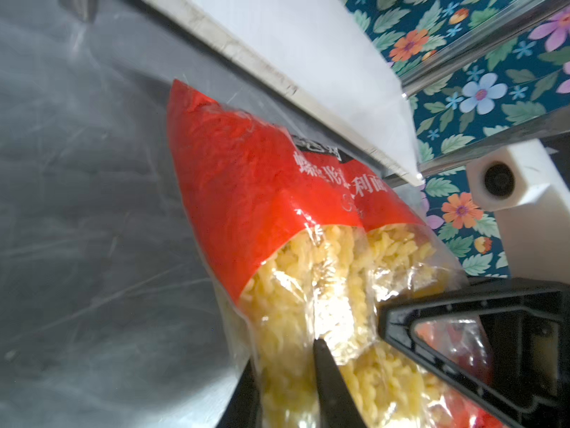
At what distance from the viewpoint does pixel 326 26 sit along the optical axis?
11.14 inches

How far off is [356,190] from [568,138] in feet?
0.36

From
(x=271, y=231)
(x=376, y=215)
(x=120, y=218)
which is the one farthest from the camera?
(x=120, y=218)

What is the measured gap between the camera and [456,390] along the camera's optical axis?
10.4 centimetres

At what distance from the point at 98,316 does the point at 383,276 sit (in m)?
0.16

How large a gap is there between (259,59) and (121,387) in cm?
22.5

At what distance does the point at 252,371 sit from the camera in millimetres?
75

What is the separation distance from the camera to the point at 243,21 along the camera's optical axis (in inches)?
7.14

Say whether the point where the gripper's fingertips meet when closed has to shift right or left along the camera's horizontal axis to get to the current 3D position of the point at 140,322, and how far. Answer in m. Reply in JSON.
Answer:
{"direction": "left", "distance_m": 0.094}

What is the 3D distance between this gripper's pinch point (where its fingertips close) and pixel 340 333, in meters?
0.02

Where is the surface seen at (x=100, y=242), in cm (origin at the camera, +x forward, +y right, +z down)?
(15.0, -11.2, 1.6)

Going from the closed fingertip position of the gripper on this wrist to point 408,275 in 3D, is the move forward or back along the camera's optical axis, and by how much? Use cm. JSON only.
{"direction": "forward", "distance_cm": 2.7}

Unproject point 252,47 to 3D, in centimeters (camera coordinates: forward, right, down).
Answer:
(18.2, -2.4, -11.8)

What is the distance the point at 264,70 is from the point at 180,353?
0.682 ft

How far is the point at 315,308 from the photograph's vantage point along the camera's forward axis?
0.09 m

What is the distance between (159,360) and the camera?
0.507 feet

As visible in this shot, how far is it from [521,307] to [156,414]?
0.20 meters

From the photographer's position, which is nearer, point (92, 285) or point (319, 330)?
point (319, 330)

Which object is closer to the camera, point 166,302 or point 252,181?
point 252,181

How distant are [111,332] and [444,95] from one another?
32.76 inches

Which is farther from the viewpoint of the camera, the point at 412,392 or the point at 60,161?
the point at 60,161

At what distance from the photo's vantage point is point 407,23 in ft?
1.69

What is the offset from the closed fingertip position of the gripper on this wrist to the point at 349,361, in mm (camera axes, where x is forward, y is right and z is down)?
(5, 23, 7)

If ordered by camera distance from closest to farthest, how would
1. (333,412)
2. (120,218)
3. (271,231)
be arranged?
(333,412) → (271,231) → (120,218)

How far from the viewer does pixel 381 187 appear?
0.15m

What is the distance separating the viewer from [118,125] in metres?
0.17

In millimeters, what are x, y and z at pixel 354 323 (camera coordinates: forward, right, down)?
(103, 31, 45)
